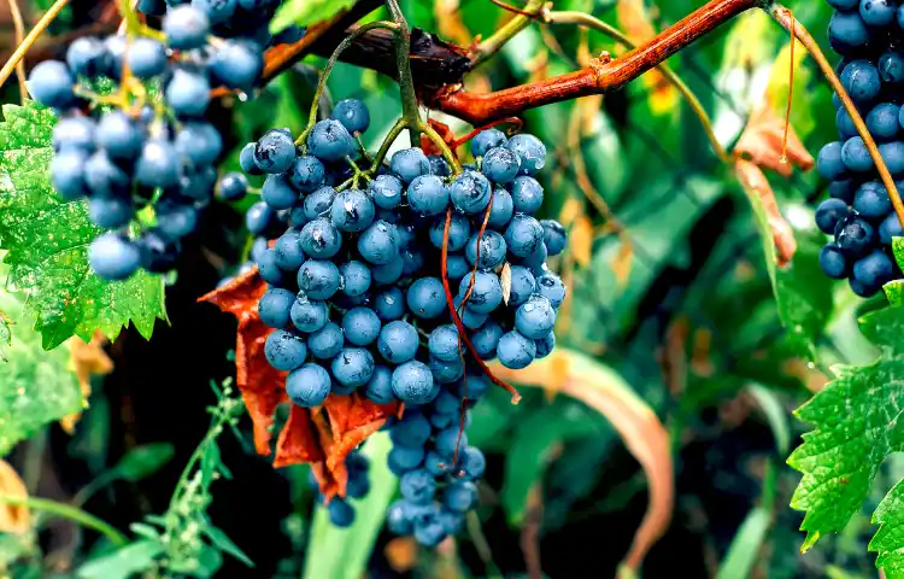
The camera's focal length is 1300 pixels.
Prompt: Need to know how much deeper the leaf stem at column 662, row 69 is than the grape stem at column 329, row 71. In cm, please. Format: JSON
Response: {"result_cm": 7.9}

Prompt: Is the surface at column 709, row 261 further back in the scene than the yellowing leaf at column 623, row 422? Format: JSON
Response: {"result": true}

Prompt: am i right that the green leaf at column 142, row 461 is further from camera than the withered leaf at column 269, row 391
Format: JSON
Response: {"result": true}

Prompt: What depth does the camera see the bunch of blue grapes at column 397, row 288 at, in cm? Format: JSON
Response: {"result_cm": 45.1}

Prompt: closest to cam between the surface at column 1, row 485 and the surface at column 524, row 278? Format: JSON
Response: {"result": "surface at column 524, row 278"}

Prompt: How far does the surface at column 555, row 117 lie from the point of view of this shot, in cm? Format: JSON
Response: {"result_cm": 93.1}

